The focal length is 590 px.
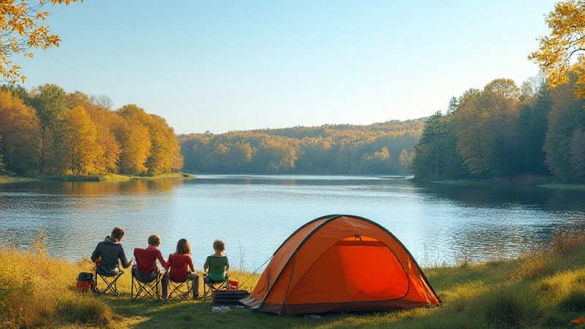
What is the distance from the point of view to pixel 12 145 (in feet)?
211

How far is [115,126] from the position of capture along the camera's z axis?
76.3 meters

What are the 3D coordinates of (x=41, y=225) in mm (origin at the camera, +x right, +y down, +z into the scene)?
(-10001, 2419, 23203)

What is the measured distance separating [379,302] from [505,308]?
203 cm

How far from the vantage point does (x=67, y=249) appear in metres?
17.7

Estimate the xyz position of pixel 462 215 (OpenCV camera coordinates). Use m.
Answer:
(8.95, 2.65, 31.57)

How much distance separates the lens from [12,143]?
6435cm

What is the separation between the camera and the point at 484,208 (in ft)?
115

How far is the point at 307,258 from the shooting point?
28.3 feet

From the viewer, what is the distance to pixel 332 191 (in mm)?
57576

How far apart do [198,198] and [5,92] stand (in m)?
37.4

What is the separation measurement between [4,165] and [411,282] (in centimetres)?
6481

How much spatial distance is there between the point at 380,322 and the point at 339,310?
0.79 meters

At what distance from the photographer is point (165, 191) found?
51.5 metres

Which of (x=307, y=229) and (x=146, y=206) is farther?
(x=146, y=206)

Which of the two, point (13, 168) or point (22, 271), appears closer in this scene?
point (22, 271)

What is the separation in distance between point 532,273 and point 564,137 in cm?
4946

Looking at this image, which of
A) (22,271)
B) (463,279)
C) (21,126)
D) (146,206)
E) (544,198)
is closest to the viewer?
(22,271)

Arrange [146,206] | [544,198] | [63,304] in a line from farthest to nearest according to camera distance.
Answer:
[544,198] → [146,206] → [63,304]

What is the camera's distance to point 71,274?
10.4 meters

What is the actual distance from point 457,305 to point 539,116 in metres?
59.5

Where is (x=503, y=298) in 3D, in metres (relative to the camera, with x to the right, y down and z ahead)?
(2.49, 1.59, 7.16)

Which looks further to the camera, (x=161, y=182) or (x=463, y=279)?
(x=161, y=182)
